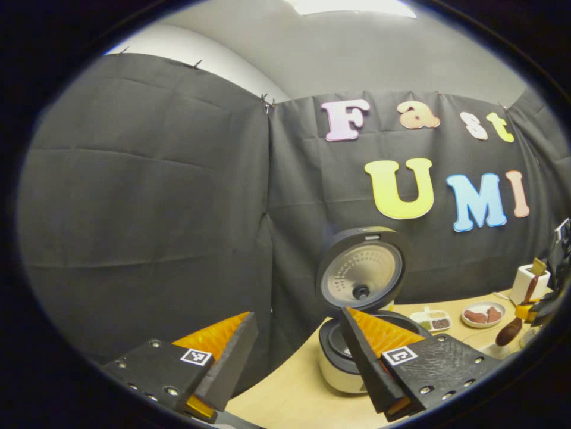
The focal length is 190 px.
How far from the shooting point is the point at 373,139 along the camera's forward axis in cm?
89.0

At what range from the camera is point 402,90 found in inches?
33.24

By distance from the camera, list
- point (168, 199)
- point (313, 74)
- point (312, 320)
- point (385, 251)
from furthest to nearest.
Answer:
point (313, 74), point (312, 320), point (168, 199), point (385, 251)

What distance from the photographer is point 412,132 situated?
2.605 feet

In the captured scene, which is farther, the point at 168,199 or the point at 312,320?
the point at 312,320

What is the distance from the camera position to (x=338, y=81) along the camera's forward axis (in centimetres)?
247.6

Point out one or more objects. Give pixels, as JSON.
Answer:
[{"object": "cooker", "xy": [354, 357]}]

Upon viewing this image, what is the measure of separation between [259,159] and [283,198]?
0.975ft

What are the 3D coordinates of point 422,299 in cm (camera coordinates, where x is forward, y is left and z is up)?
(68.5, -68.5, -49.2)

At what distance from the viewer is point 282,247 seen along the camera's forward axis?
3.303 feet

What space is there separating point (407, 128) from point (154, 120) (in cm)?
125.8

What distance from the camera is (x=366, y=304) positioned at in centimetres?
42.4

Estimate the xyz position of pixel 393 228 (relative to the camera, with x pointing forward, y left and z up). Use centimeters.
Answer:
(79.1, -50.8, -7.5)

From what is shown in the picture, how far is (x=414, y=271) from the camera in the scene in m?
0.728

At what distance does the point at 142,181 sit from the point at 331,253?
664 millimetres

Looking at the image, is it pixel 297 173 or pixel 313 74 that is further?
pixel 313 74

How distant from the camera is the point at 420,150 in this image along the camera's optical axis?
30.23 inches

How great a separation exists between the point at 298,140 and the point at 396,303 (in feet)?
3.862
